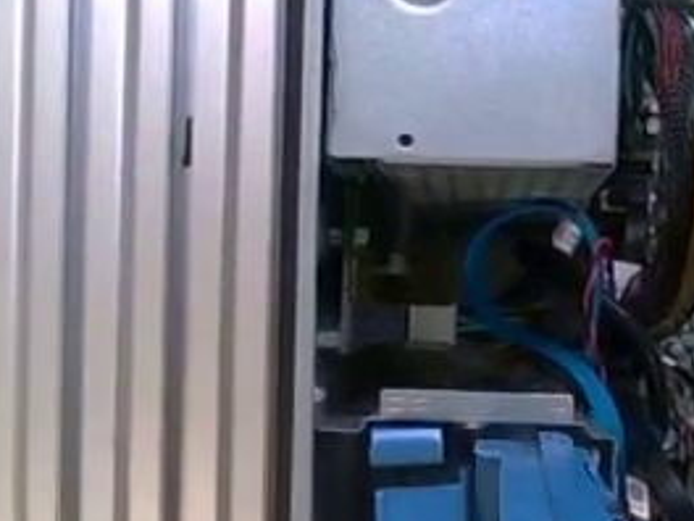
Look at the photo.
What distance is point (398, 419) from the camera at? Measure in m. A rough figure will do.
0.23
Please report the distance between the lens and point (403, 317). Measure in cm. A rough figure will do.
26
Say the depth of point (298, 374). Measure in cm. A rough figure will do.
22
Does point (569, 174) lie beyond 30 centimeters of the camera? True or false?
False
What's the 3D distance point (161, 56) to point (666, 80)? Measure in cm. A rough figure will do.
20
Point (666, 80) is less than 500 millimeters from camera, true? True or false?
True
